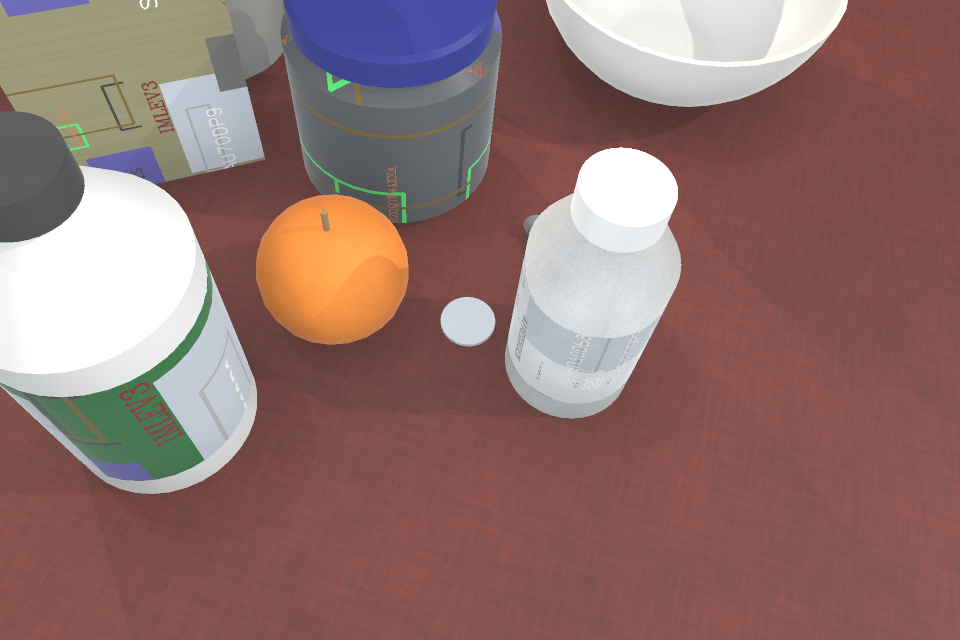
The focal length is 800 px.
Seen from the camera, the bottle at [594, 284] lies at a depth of 24.7 cm.
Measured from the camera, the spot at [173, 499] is 29.4 cm away.
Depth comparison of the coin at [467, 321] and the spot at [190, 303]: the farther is the coin at [467, 321].
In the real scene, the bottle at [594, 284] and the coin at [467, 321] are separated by 10.1 cm, point to point.
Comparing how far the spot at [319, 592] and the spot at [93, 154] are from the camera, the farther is the spot at [93, 154].
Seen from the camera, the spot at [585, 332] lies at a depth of 26.1 cm.
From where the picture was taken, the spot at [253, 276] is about 34.5 cm away.
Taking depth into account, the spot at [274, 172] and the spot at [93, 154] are 7.7 cm apart.
